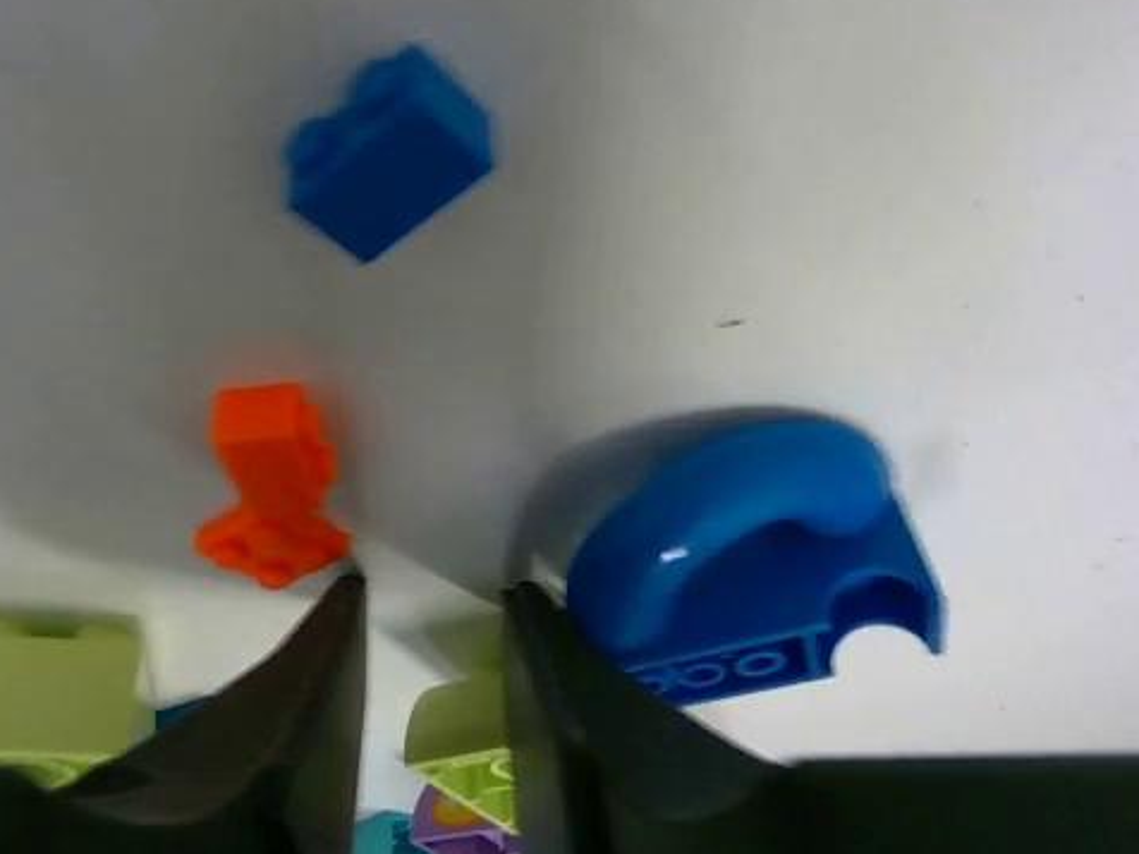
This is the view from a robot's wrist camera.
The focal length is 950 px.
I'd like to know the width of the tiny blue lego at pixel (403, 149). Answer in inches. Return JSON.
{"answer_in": 0.5}
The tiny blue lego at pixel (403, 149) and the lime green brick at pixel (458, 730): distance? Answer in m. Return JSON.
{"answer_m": 0.102}
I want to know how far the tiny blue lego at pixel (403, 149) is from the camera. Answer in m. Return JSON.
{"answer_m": 0.076}
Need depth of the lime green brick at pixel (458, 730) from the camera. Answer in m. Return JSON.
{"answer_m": 0.151}
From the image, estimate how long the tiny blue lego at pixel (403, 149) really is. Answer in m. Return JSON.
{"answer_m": 0.017}
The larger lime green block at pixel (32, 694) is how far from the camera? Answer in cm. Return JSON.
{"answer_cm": 14.5}
